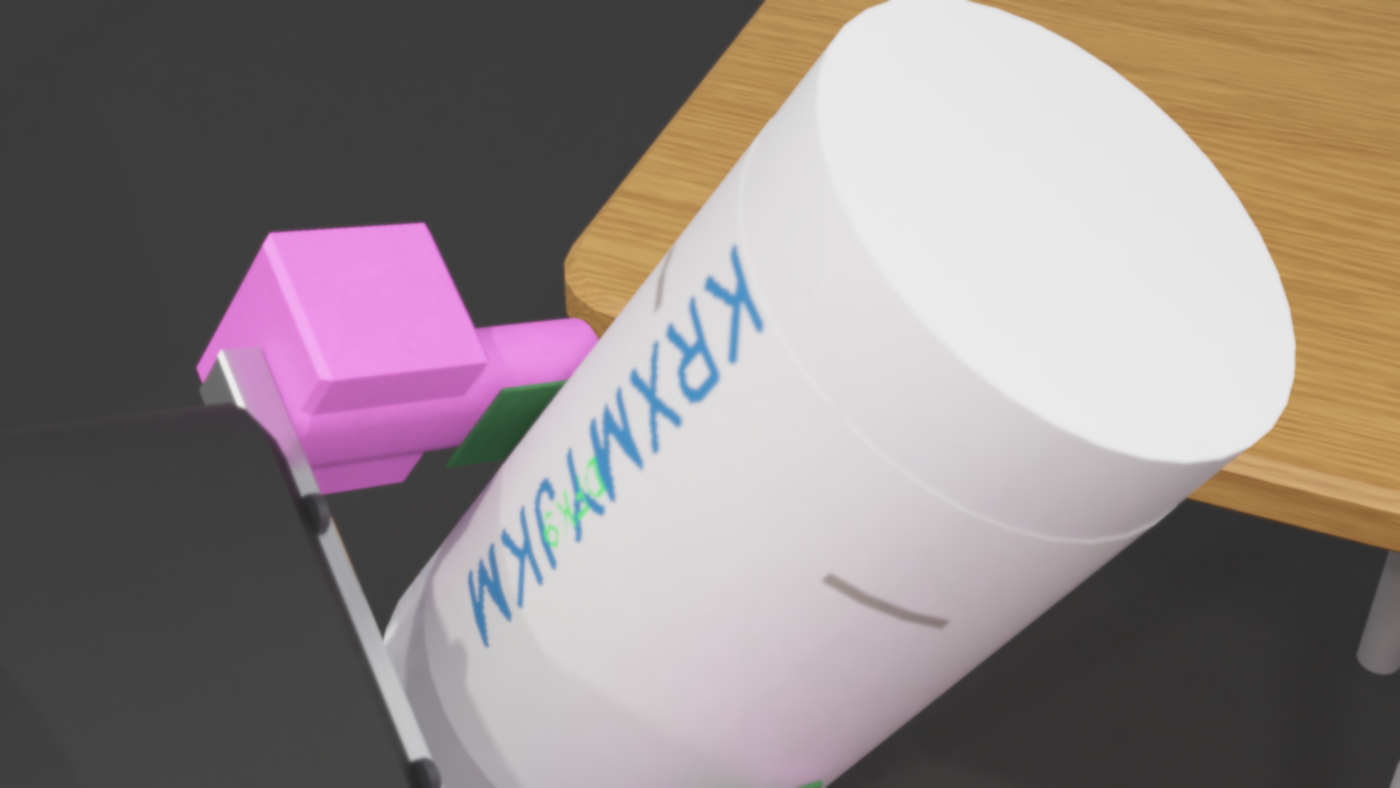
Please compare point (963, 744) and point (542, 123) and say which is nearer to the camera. point (963, 744)
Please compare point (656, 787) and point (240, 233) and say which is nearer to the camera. point (656, 787)
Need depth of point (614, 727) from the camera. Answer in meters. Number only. 0.231
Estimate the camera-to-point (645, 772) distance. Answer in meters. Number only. 0.235
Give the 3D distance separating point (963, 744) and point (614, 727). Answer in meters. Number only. 1.051
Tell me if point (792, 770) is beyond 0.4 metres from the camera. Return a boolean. False
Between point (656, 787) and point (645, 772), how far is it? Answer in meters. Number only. 0.003
